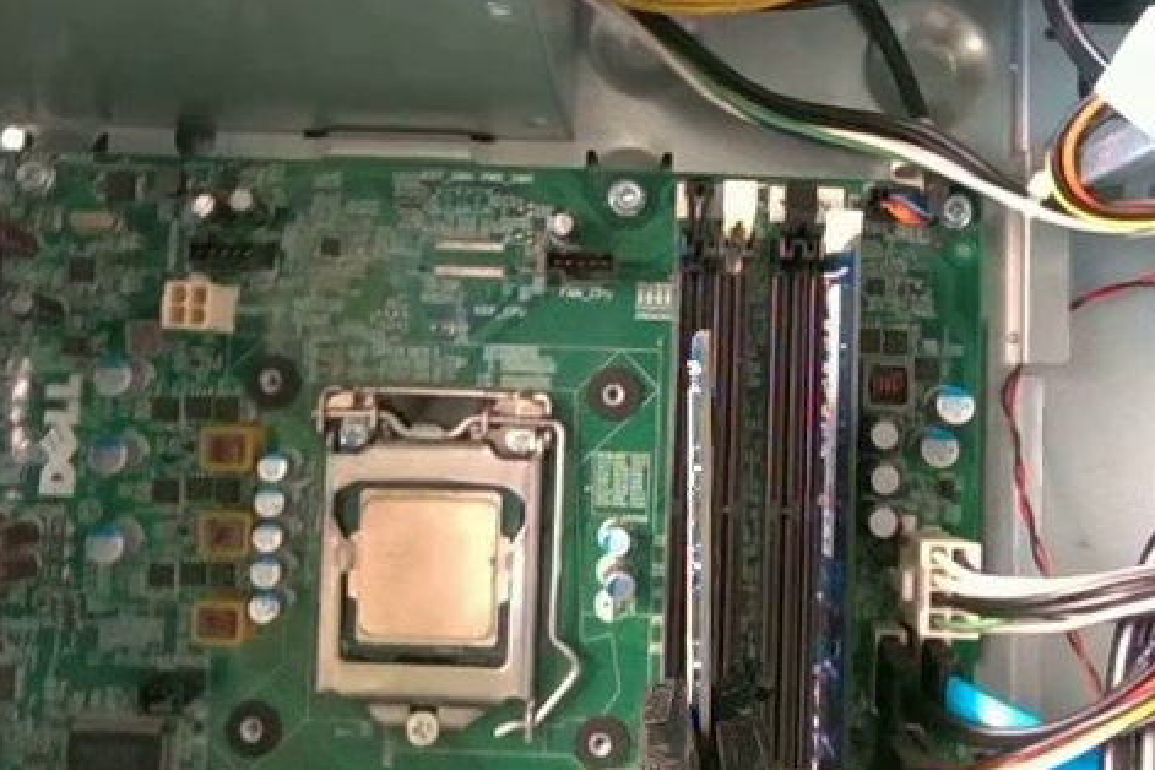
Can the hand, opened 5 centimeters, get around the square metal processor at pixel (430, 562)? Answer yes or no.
Yes
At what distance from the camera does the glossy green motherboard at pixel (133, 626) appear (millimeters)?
The glossy green motherboard at pixel (133, 626) sits about 211 millimeters away.
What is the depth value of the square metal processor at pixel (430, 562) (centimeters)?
About 20.6 centimeters.
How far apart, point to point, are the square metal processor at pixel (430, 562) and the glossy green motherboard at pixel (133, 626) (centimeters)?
Around 6.8 centimeters.
